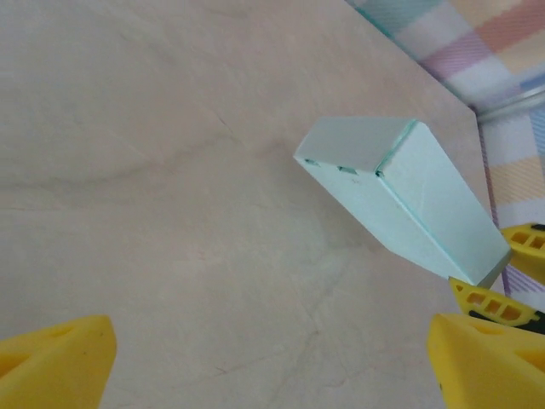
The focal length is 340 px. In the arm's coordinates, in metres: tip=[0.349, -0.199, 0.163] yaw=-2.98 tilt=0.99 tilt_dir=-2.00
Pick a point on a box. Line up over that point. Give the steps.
Box: at (385, 166)
Where the gripper would land: (114, 323)
Offset right in the picture: about 0.097 m
Offset up in the picture: about 0.083 m
Picture right, in the arm's axes = (cos(yaw), sin(yaw)) = (cos(-2.98), sin(-2.98)) = (-0.987, -0.161)
Picture up, in the arm's axes = (-sin(yaw), cos(yaw)) = (0.161, -0.987)
Move = offset right * picture right + offset up * picture up = 0.097 * (-0.987, -0.161) + 0.083 * (0.161, -0.987) = (-0.082, -0.098) m
New position = tip + move = (0.349, -0.199) + (-0.082, -0.098) = (0.267, -0.297) m
Distance to move = sqrt((-0.082)^2 + (-0.098)^2) = 0.128 m
Lined up already (within 0.02 m)? 0.128 >= 0.02, so no
